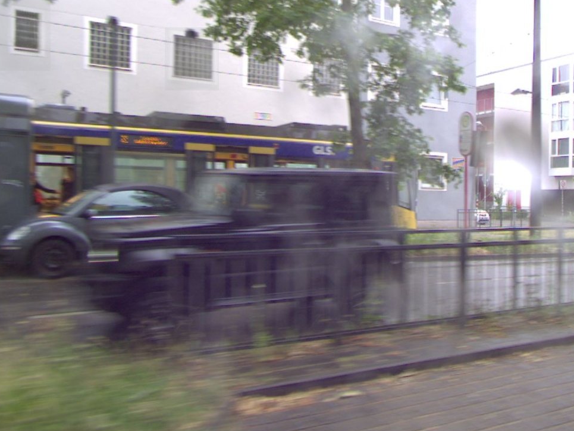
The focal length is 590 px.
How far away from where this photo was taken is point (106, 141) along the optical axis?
14.1 meters

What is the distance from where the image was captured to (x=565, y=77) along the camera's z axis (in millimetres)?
42826

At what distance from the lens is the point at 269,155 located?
15.8 metres

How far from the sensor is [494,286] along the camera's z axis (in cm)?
590

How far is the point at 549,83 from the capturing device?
44336mm

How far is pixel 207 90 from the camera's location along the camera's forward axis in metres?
23.2

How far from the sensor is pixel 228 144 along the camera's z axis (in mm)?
15690

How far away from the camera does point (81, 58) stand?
21231 mm

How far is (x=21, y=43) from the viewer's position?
20.6 metres

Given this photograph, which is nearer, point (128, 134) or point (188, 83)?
point (128, 134)

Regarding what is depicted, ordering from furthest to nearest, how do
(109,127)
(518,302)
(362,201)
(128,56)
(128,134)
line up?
(128,56), (128,134), (109,127), (362,201), (518,302)

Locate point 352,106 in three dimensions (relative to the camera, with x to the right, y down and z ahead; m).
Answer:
(1.49, -2.38, 13.09)

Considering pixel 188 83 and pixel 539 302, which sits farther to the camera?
pixel 188 83

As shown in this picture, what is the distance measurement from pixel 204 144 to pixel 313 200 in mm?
8060

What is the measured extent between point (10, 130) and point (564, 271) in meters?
11.2

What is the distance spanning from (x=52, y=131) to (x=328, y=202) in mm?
9102

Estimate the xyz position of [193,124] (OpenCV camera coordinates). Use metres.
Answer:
(-2.34, -2.22, 15.11)

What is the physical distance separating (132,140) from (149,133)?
0.43 m

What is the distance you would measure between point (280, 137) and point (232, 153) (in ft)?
7.61

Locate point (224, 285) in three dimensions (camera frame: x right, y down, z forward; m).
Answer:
(-0.57, 0.63, 5.61)

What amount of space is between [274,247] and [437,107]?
25.2 metres

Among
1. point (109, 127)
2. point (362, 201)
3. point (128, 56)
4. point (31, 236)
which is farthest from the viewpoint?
point (128, 56)

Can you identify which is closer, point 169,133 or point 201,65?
point 169,133
